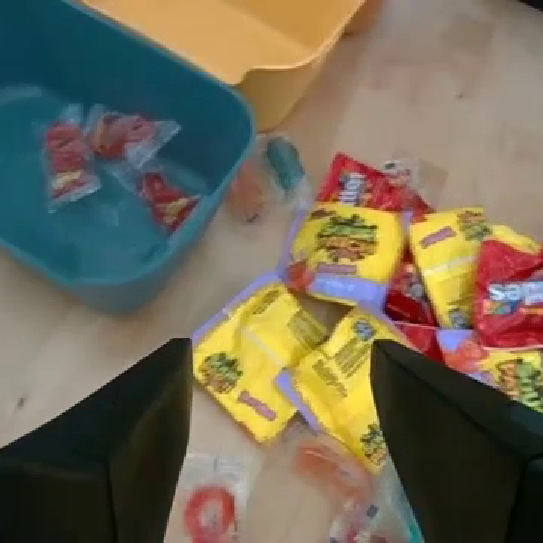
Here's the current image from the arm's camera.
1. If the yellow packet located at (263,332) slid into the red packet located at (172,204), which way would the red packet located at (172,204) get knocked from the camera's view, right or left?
left
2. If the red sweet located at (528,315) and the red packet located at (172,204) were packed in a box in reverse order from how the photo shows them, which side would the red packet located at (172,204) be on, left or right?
right
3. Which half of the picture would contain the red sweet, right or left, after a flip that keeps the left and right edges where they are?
right
